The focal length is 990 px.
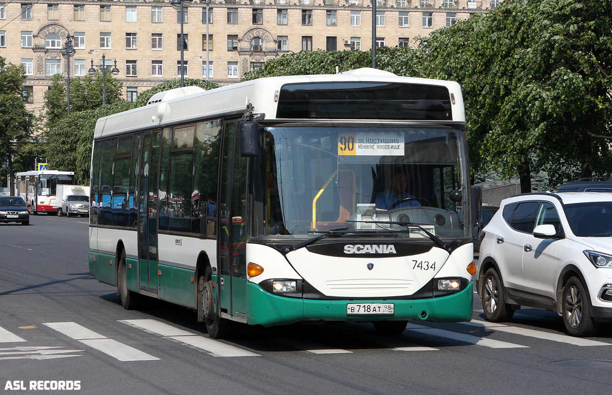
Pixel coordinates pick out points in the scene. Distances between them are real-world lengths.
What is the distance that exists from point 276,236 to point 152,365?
5.40ft

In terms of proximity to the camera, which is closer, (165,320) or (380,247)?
(380,247)

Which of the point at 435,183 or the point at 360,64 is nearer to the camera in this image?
the point at 435,183

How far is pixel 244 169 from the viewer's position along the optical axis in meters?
9.61

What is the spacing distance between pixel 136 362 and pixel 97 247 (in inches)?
287

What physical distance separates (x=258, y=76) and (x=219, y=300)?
60.4 m

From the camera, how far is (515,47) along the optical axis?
3108cm

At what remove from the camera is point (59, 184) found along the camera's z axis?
2933 inches

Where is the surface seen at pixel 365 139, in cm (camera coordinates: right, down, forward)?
(58, -56, 961)

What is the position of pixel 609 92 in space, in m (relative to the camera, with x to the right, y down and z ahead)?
(8.50, -2.94, 27.83)

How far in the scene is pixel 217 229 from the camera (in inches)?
406

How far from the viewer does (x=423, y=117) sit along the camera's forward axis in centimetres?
991

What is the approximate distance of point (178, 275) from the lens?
1167cm

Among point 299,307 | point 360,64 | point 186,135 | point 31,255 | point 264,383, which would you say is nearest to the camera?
point 264,383

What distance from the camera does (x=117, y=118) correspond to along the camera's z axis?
15008mm

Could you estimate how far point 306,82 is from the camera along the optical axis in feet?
31.7

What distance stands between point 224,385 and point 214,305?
2822 mm

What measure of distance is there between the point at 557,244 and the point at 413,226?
250 centimetres

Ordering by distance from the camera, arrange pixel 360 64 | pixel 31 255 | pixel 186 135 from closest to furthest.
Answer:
pixel 186 135 < pixel 31 255 < pixel 360 64

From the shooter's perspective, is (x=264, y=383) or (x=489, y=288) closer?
(x=264, y=383)

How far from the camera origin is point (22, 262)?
2355 cm

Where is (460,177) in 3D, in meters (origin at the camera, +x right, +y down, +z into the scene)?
(1.53, -0.20, 9.84)

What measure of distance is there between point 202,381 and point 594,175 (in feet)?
102
